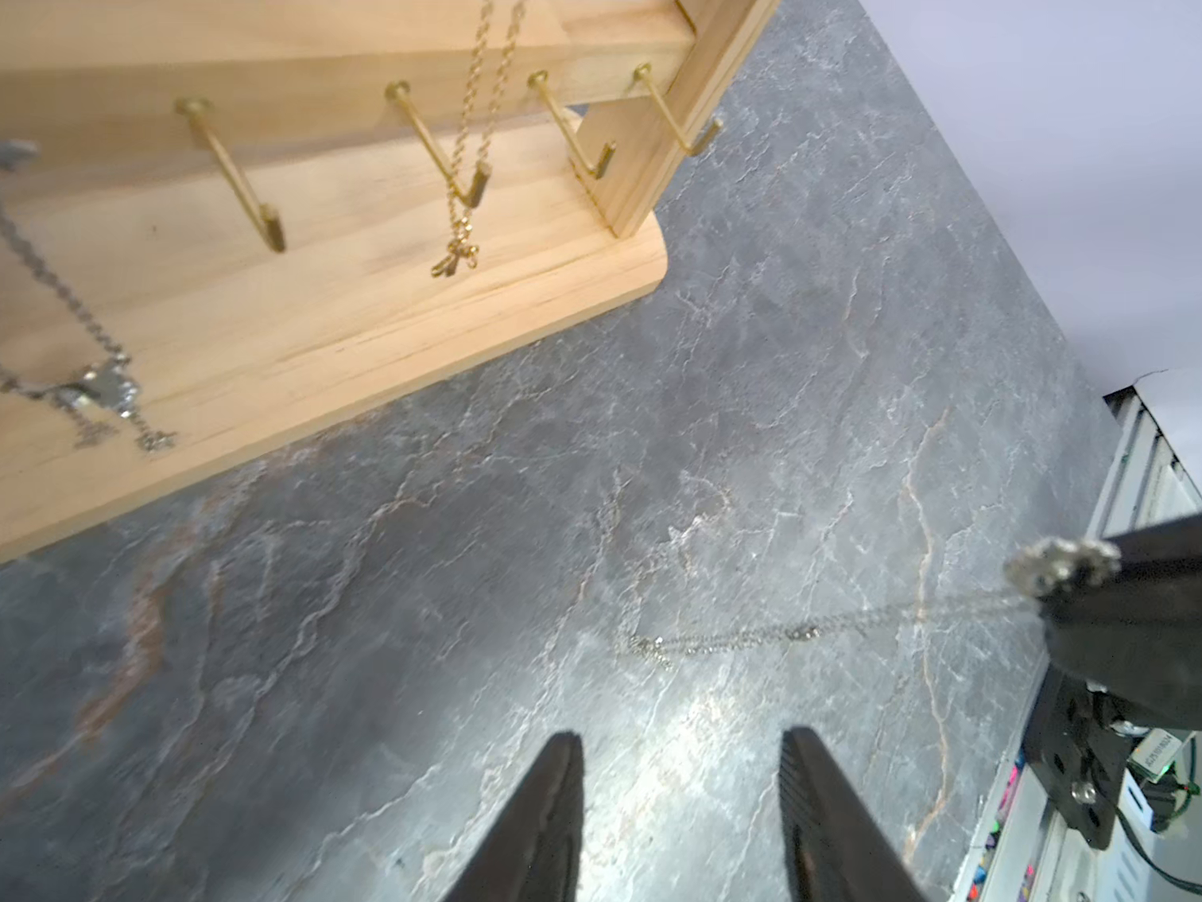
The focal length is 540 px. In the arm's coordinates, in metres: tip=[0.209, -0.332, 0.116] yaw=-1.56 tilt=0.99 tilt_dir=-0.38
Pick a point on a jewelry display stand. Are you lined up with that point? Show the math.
Jewelry display stand: at (271, 341)
Going straight down, the gripper lands at: (523, 736)
Offset right in the image: about -0.092 m
Offset up in the image: about 0.104 m
Image right, in the arm's axes = (cos(yaw), sin(yaw)) = (cos(-1.56), sin(-1.56)) = (0.011, -1.000)
Image up, in the arm's axes = (-sin(yaw), cos(yaw)) = (1.000, 0.011)
Move = offset right * image right + offset up * image up = -0.092 * (0.011, -1.000) + 0.104 * (1.000, 0.011) = (0.103, 0.093) m
New position = tip + move = (0.209, -0.332) + (0.103, 0.093) = (0.312, -0.239) m
Distance to move = sqrt(0.103^2 + 0.093^2) = 0.139 m
Lined up (within 0.02 m)? 0.139 >= 0.02, so no
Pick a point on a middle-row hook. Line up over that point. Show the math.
Middle-row hook: at (398, 90)
Going straight down, the gripper lands at: (523, 736)
Offset right in the image: about -0.068 m
Offset up in the image: about 0.132 m
Image right, in the arm's axes = (cos(yaw), sin(yaw)) = (cos(-1.56), sin(-1.56)) = (0.011, -1.000)
Image up, in the arm's axes = (-sin(yaw), cos(yaw)) = (1.000, 0.011)
Move = offset right * image right + offset up * image up = -0.068 * (0.011, -1.000) + 0.132 * (1.000, 0.011) = (0.131, 0.069) m
New position = tip + move = (0.209, -0.332) + (0.131, 0.069) = (0.340, -0.263) m
Distance to move = sqrt(0.131^2 + 0.069^2) = 0.148 m
Lined up before moving (within 0.02 m)? 0.148 >= 0.02, so no
